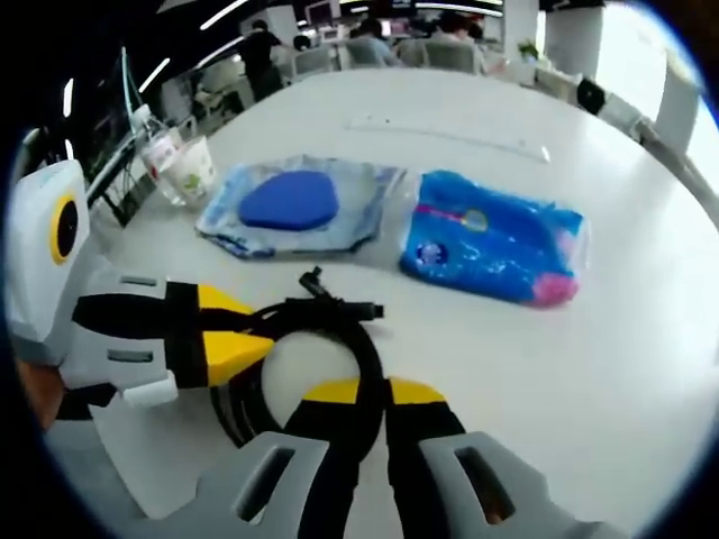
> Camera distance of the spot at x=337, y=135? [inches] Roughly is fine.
11 in
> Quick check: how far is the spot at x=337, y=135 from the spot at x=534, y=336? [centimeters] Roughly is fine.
33 cm
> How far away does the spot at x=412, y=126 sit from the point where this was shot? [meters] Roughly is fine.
0.28 m
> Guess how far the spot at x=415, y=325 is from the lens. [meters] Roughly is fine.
0.14 m
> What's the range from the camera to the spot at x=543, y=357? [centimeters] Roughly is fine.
12 cm
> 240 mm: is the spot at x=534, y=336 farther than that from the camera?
no
